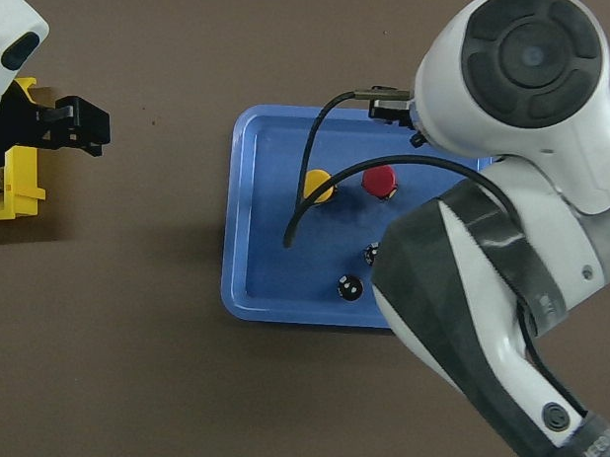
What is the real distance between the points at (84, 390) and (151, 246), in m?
0.19
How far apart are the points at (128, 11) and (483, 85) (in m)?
0.69
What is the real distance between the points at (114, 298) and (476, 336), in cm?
61.7
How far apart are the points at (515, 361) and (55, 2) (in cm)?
79.4
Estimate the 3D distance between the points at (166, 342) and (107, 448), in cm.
14.0
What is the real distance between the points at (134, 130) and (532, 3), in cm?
66.7
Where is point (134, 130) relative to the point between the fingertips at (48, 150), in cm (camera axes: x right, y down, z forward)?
0.4, -3.5, 22.0
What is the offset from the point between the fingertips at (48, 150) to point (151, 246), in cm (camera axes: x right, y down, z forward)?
3.2, 11.1, 20.0
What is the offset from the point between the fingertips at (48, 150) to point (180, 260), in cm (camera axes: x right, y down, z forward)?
6.9, 12.8, 19.7
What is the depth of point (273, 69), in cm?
88.0
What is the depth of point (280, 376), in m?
0.83
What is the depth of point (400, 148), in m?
0.85
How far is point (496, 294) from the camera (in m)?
0.35
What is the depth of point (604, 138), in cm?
33.5
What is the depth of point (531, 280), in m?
0.35
